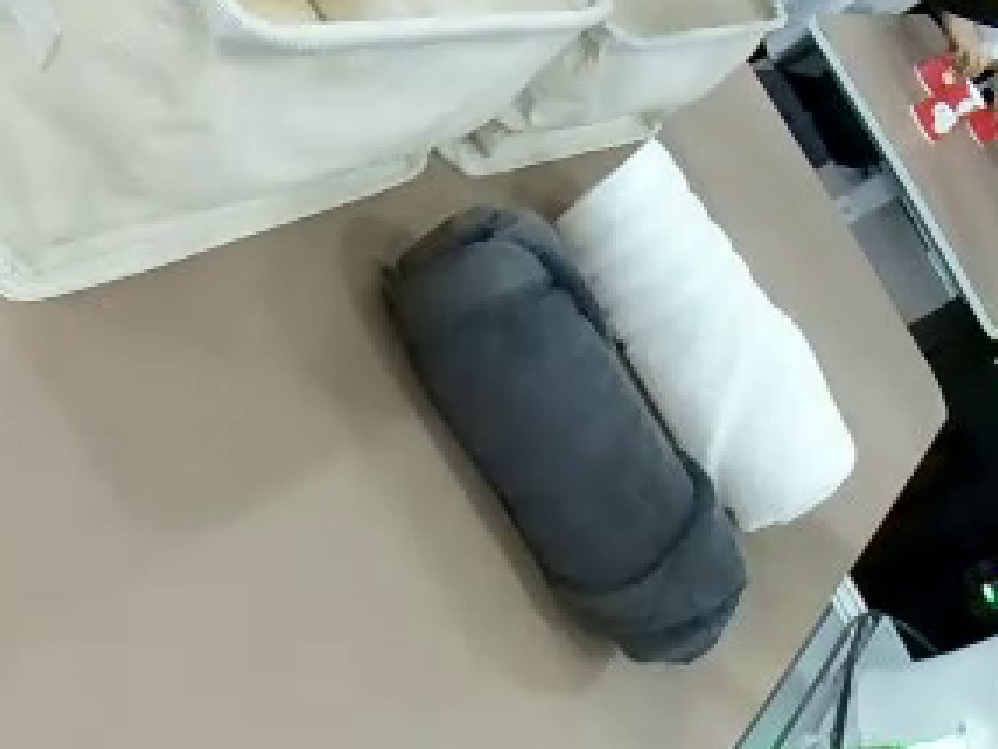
For a two-finger grasp, how wide is the dark grey towel? (in inches) A rough figure will do. Tell me briefly.
=> roughly 3 inches
What's the end-to-end length of the dark grey towel? (in inches) A rough figure will do. Tell me briefly.
=> Approximately 8 inches.
How far off is the dark grey towel from whoever took this picture? (in inches) A rough figure will do. Tell me briefly.
=> Roughly 20 inches.
